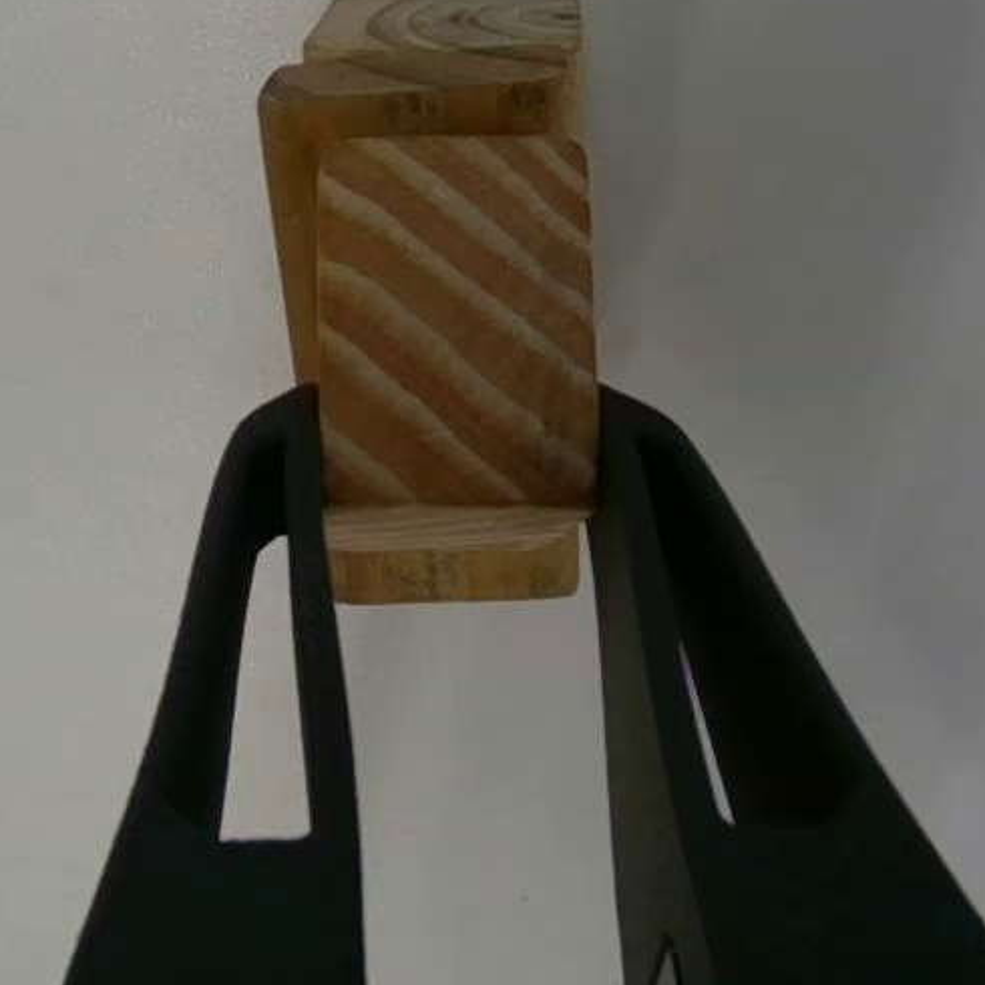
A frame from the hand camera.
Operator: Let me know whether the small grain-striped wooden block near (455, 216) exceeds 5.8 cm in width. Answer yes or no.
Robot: no
